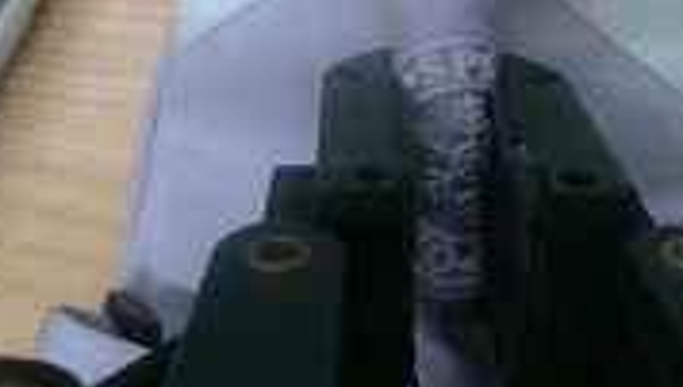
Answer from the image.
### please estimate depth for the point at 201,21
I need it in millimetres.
Depth: 122 millimetres.

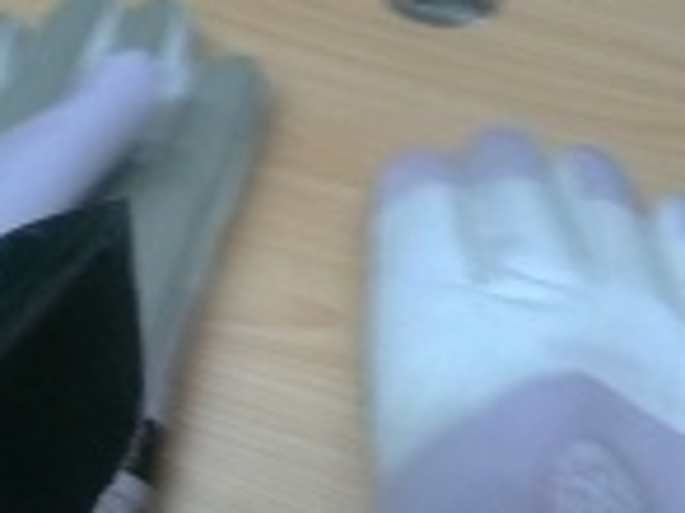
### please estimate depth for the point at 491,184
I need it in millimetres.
Depth: 296 millimetres.

